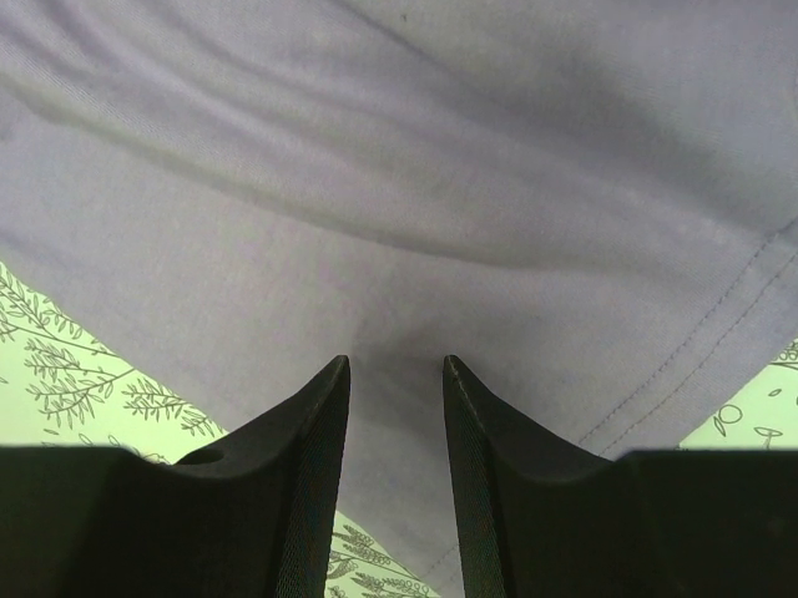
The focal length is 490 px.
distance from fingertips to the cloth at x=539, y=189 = 2.6 in.
